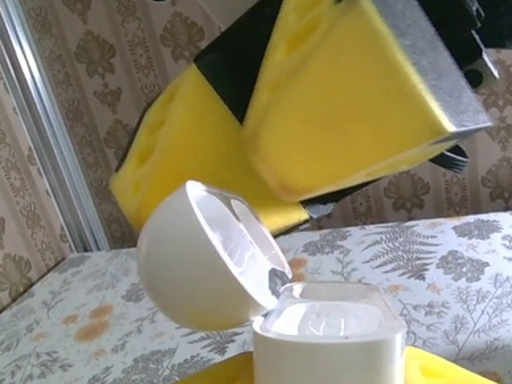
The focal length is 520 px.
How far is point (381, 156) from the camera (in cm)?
9.5
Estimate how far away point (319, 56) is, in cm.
9.2
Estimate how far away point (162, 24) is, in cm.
72.5
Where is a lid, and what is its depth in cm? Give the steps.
Pixel: (213, 268)
Edges: (161, 203), (251, 318)
Apparent size = sqrt((251 - 161)^2 + (318 - 203)^2) = 146 px
Real size ≈ 2.0 cm
Distance = focal length * real size / apparent size = 520 * 2.0 / 146 = 7.1 cm
